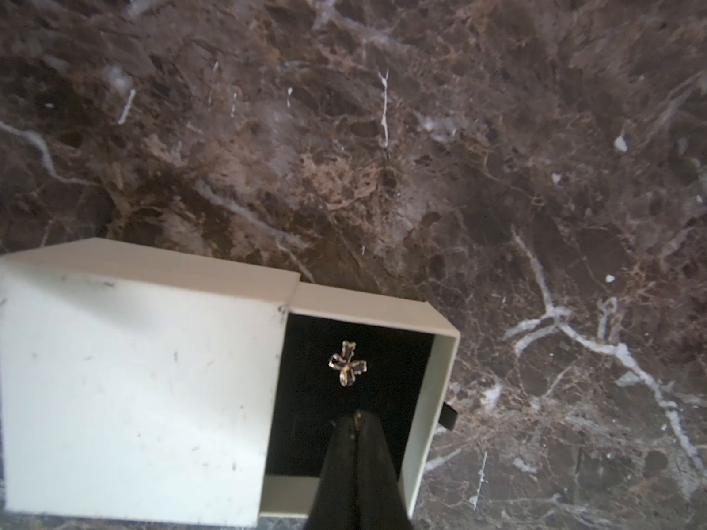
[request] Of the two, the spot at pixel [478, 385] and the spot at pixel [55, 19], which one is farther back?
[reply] spot at pixel [478, 385]
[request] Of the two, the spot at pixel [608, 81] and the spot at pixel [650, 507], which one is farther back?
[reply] spot at pixel [650, 507]
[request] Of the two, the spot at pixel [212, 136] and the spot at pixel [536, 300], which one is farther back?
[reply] spot at pixel [536, 300]
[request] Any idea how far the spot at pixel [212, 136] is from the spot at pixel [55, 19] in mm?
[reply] 58
